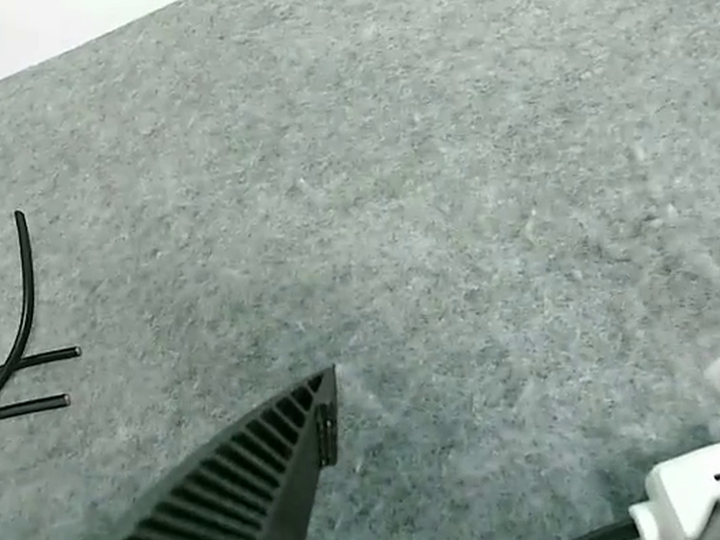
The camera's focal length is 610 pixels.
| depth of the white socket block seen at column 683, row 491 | 16.8 centimeters |
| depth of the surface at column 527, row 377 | 21.3 centimeters |
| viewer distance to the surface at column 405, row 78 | 31.0 centimeters |
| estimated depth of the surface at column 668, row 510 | 17.0 centimeters |
